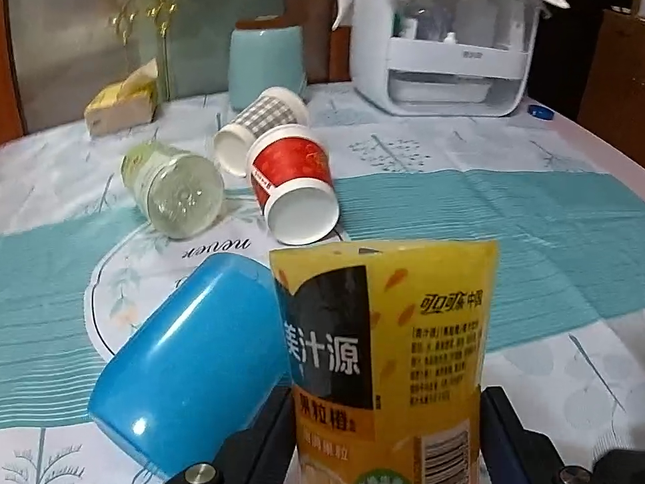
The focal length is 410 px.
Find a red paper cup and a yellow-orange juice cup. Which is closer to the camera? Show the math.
Red paper cup: pixel (290, 177), depth ≈ 26.9 cm
Yellow-orange juice cup: pixel (386, 324), depth ≈ 9.1 cm
Compare the depths: 9.1 < 26.9
Answer: yellow-orange juice cup
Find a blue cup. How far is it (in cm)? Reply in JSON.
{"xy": [193, 375], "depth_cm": 14.8}
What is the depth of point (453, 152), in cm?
45.7
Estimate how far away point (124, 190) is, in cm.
34.4
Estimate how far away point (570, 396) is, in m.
0.218
